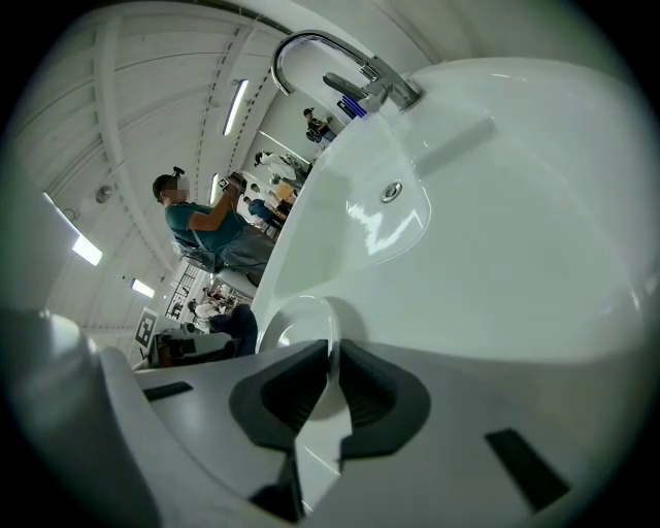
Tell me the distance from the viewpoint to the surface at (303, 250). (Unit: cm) About 42.1 centimeters.
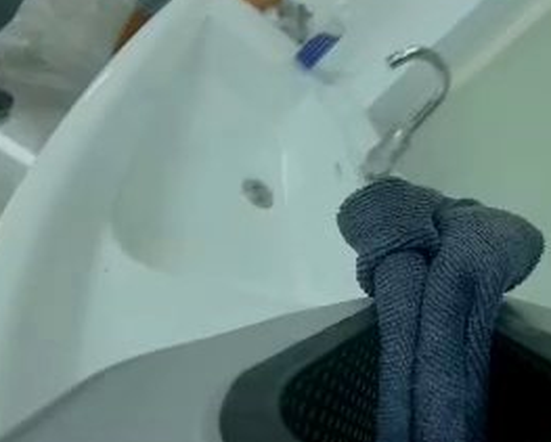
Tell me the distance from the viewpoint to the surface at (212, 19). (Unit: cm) About 64.9 centimeters.
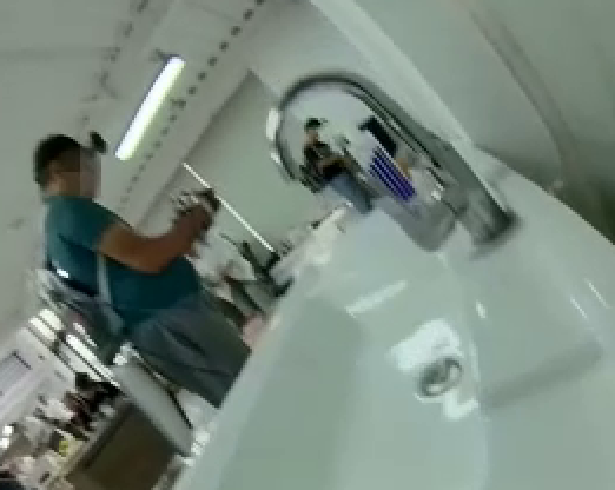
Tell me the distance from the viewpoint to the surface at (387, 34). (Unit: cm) About 60.1 centimeters.
